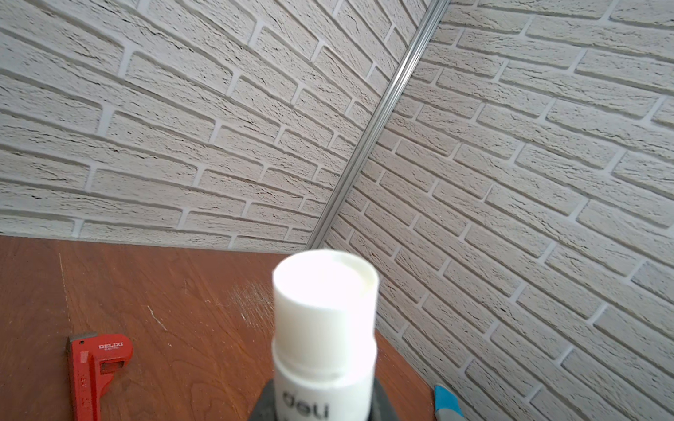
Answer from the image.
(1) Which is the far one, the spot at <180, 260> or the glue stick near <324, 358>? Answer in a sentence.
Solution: I'd go with the spot at <180, 260>.
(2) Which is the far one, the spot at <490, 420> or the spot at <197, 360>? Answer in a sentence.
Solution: I'd go with the spot at <490, 420>.
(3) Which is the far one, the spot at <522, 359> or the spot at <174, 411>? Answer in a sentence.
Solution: I'd go with the spot at <522, 359>.
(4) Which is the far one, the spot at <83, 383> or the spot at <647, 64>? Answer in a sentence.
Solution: I'd go with the spot at <647, 64>.
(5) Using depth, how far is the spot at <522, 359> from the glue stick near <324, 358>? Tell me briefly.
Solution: Straight line: 0.715 m.
